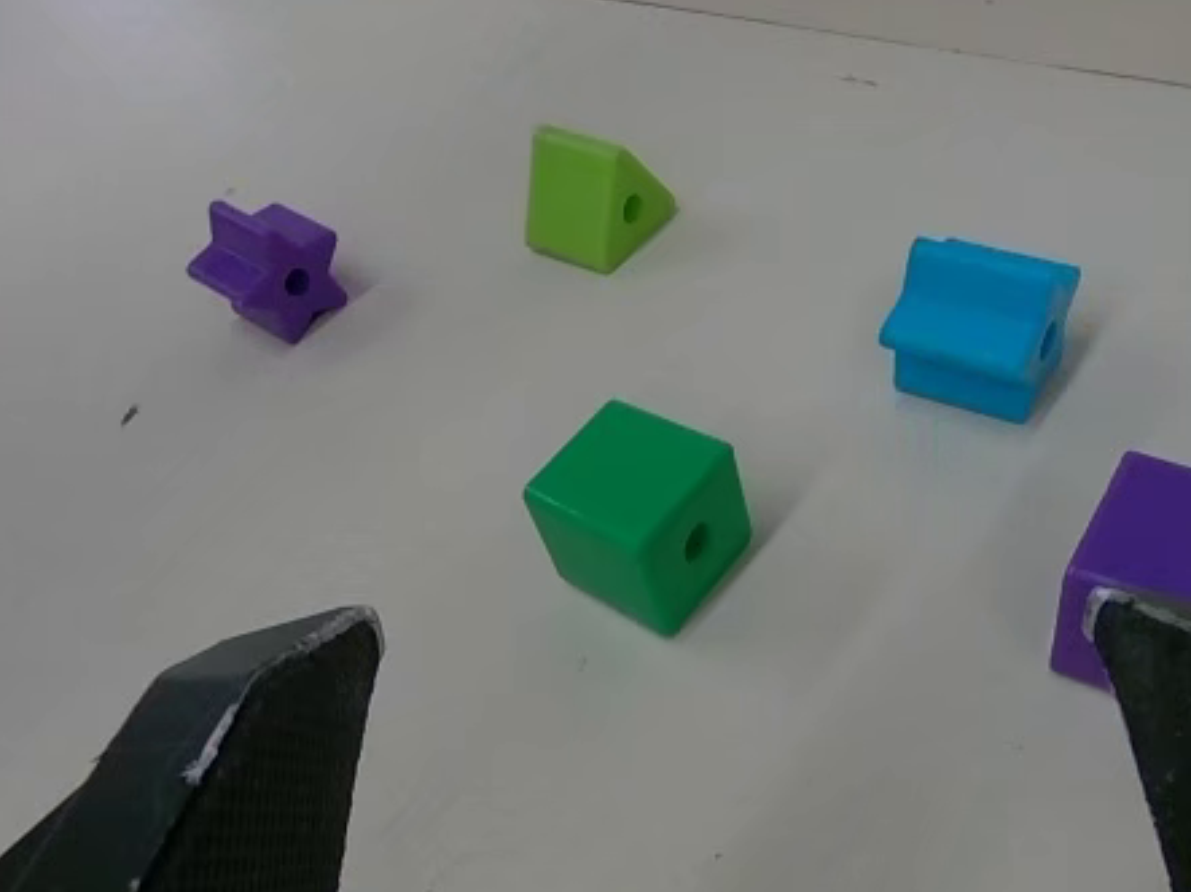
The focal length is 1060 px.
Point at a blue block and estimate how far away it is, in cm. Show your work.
Position in the image: (974, 323)
Endpoints: (900, 304), (1060, 349)
Size in the image = sqrt((1060 - 900)^2 + (349 - 304)^2) = 166 px
Real size: about 3.2 cm
Depth = focal length * real size / size in the image = 1060 * 3.2 / 166 = 20.4 cm
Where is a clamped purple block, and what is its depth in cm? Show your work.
Position in the image: (270, 256)
Endpoints: (213, 233), (343, 305)
Size in the image = sqrt((343 - 213)^2 + (305 - 233)^2) = 149 px
Real size: about 3.9 cm
Depth = focal length * real size / size in the image = 1060 * 3.9 / 149 = 27.7 cm
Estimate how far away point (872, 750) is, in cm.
17.1
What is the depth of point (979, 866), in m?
0.155
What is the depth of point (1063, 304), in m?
0.201
